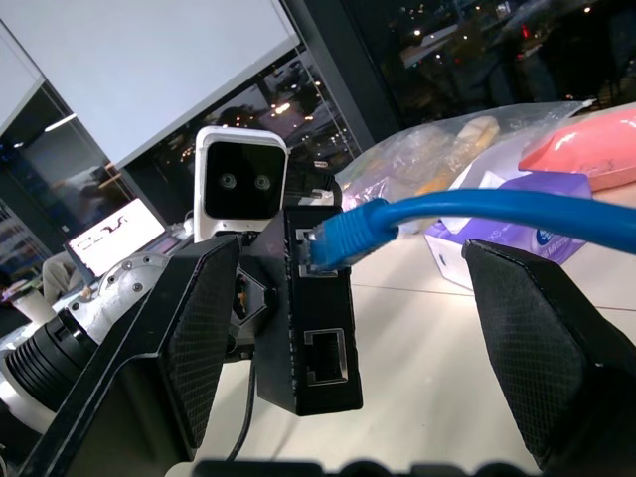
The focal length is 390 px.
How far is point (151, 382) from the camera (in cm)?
6.1
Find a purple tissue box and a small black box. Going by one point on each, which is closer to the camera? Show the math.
Purple tissue box: at (544, 243), depth ≈ 34.1 cm
Small black box: at (308, 375), depth ≈ 10.4 cm
Depths: 10.4 < 34.1
Answer: small black box
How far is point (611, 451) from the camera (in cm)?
6.1
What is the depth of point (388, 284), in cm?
45.2
